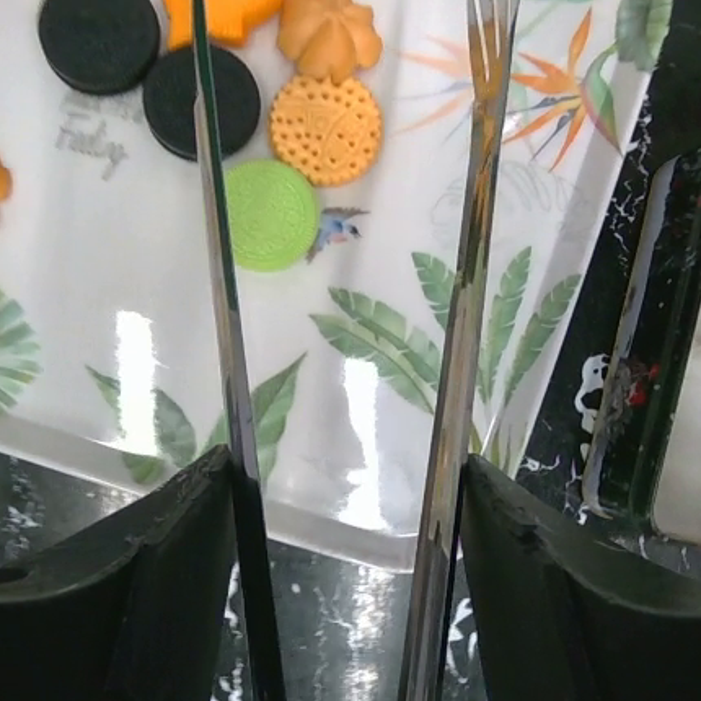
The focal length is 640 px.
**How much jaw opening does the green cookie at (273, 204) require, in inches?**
Roughly 1.4in

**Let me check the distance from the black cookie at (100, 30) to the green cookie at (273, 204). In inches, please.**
Roughly 3.7in

